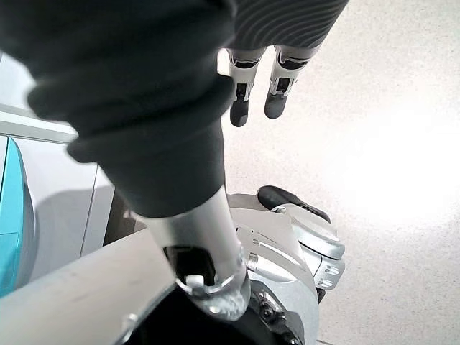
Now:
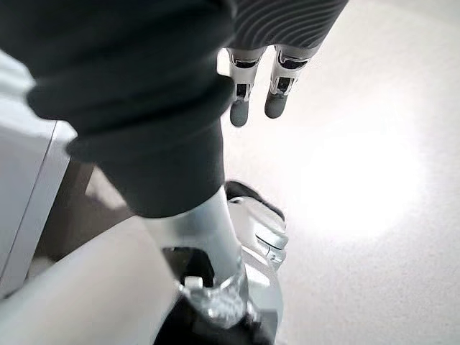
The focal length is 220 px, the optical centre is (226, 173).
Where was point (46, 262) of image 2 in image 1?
hidden
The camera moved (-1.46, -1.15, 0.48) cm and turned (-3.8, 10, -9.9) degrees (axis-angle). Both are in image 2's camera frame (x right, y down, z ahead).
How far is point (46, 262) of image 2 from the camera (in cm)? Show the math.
Match in image 1: hidden, so can't triangulate
Estimated depth ≈ 72.4 cm
